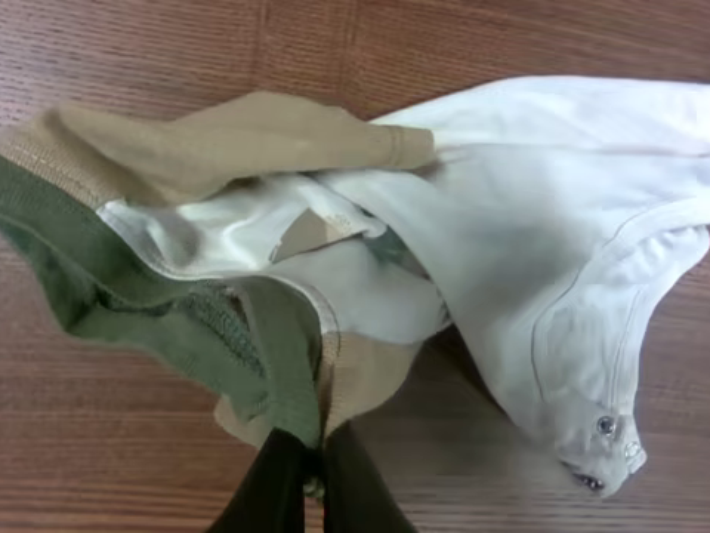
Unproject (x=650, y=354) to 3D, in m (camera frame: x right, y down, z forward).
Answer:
(0.156, 0.047, 0.266)

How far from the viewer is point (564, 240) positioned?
232 mm

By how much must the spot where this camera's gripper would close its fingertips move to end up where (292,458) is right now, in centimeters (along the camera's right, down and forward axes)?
(-0.1, -0.4, -2.1)

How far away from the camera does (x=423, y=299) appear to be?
217mm

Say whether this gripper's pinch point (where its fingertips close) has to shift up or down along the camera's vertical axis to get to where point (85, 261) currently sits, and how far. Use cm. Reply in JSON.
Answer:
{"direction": "up", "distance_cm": 3.6}

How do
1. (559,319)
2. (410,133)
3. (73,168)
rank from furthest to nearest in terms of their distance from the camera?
(559,319), (410,133), (73,168)

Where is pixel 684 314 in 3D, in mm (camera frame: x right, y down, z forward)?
(174, 26, 267)

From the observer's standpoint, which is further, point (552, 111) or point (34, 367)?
point (552, 111)

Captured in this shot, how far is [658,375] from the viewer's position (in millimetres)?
269

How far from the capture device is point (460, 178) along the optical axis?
21.8 centimetres

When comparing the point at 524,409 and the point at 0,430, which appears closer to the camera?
the point at 0,430

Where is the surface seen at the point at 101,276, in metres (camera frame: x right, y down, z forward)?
(-0.098, 0.004, 0.179)

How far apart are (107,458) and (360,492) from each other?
0.603 ft

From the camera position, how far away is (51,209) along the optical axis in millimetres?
177

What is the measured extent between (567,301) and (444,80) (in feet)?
0.393

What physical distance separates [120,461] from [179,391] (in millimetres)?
41

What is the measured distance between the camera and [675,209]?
0.244 meters

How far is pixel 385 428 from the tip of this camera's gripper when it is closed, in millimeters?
146

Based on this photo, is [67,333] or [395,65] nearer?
[67,333]

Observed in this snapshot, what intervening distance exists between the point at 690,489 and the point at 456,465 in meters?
0.150

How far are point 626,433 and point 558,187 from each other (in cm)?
13.7

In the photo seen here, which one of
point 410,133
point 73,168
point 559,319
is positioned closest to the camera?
point 73,168

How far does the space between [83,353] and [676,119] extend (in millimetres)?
291

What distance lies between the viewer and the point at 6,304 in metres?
0.181

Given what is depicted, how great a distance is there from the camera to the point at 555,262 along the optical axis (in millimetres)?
233

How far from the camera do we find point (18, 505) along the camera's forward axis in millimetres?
195

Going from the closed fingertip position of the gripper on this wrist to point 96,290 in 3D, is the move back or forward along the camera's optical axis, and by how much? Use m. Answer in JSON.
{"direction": "forward", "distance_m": 0.087}
